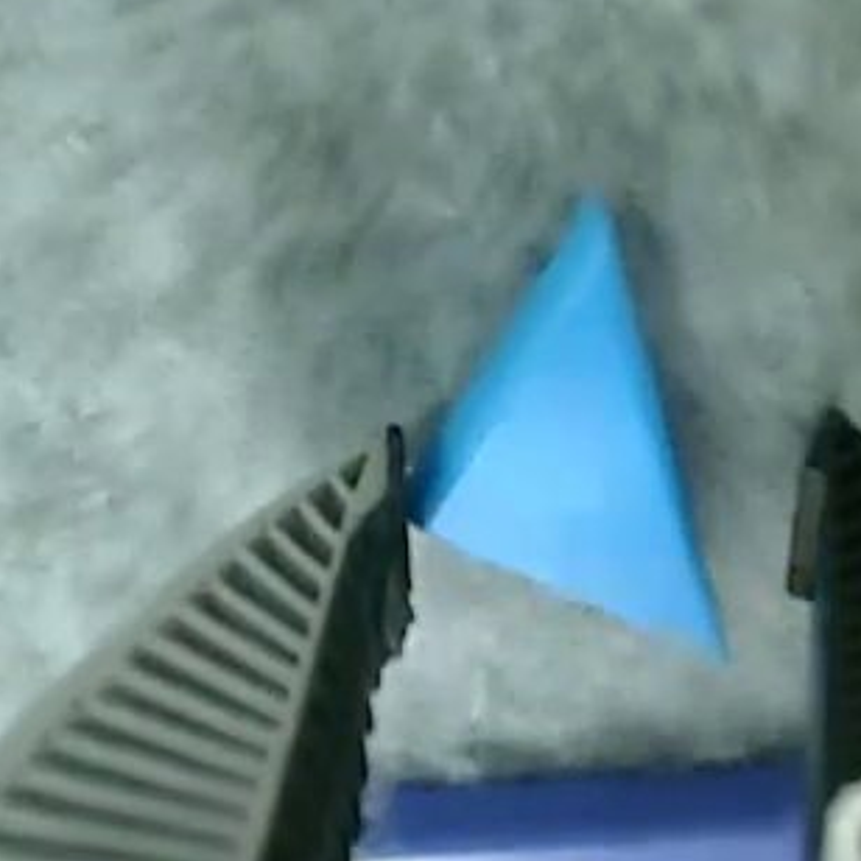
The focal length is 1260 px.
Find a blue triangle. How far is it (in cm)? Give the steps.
Pixel: (549, 482)
Edges: (419, 491), (665, 426)
Apparent span = sqrt((665 - 419)^2 + (491 - 426)^2) = 254 px
True span: about 2.4 cm
Distance from the camera = focal length * true span / apparent span = 1260 * 2.4 / 254 = 11.9 cm
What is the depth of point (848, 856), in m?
0.073
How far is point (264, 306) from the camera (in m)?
0.112
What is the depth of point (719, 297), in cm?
11.4
